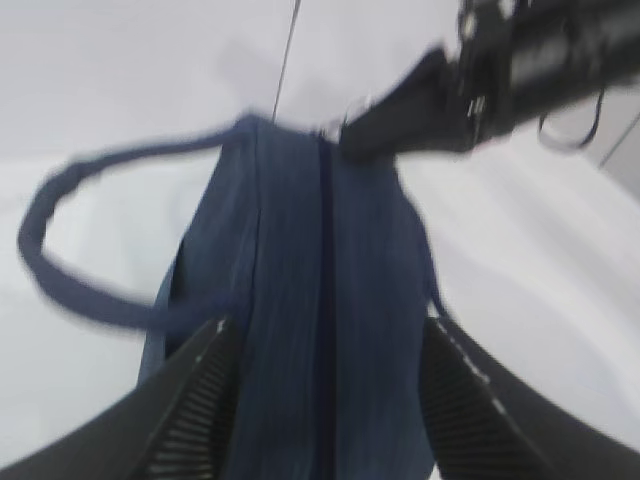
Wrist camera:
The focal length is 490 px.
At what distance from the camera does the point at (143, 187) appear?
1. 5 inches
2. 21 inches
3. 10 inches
2.
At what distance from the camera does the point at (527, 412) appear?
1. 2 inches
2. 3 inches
2.
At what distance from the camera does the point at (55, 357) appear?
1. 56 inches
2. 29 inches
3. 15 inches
3.
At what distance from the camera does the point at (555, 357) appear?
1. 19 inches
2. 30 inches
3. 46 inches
1.
